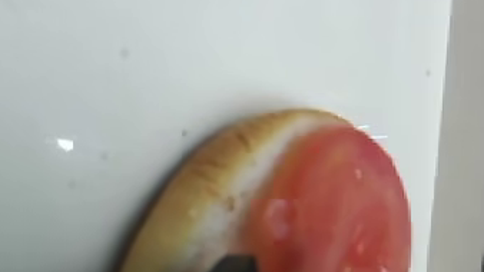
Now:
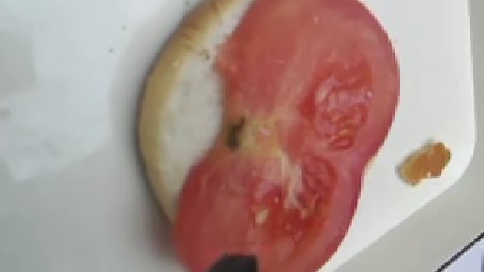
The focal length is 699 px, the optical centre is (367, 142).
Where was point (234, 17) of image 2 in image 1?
[268, 160]
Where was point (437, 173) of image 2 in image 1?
out of view
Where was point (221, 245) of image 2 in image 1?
out of view
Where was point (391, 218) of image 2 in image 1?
out of view
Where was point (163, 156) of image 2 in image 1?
out of view
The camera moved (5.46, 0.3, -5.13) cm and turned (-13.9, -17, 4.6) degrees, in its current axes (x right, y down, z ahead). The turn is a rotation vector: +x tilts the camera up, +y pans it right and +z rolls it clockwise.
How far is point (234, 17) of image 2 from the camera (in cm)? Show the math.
In image 1: (268, 160)
Lens distortion: small
Without the rotation = (268, 160) rotated by (13.9, 17, -4.6) degrees = (473, -14)
Shift in x = 473 − 234 = 239 px
Pixels from centre = 473 − 367 = 106 px
Depth = (focal length × move right − pixels from centre × move ahead) / shift = (699 × 5.46 − 106 × (-5.13)) / 239 = (3816.54 − (-543.78)) / 239 = 4360.32 / 239 = 18.2 cm
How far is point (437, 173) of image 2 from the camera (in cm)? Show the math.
In image 1: out of view, so can't triangulate
Depth by eye ≈ 28.5 cm
